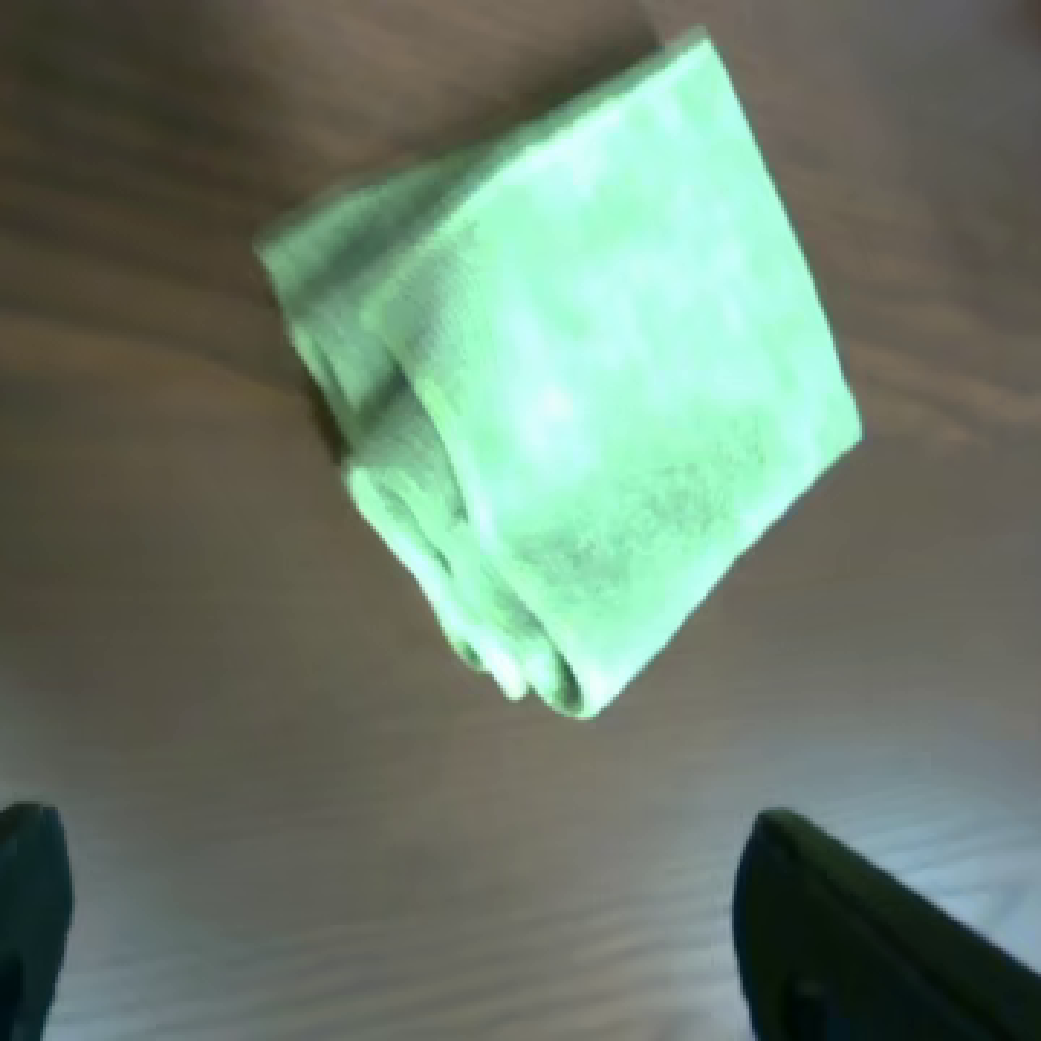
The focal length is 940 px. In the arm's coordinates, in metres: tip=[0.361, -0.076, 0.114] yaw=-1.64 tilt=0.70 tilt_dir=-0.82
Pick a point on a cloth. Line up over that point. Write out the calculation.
Cloth: at (550, 299)
Where the gripper would land: (101, 691)
Error right in the image ≈ 0.092 m
Error up in the image ≈ 0.090 m
Image right, in the arm's axes = (cos(yaw), sin(yaw)) = (cos(-1.64), sin(-1.64)) = (-0.069, -0.998)
Image up, in the arm's axes = (-sin(yaw), cos(yaw)) = (0.998, -0.069)
Move = error right × image right + error up × image up = 0.092 × (-0.069, -0.998) + 0.090 × (0.998, -0.069) = (0.083, -0.098) m
Target = tip + move = (0.361, -0.076) + (0.083, -0.098) = (0.444, -0.174) m
Distance to move = √(0.083² + (-0.098)²) = 0.128 m
Lined up to begin with (within 0.02 m)? 0.128 ≥ 0.02, so no
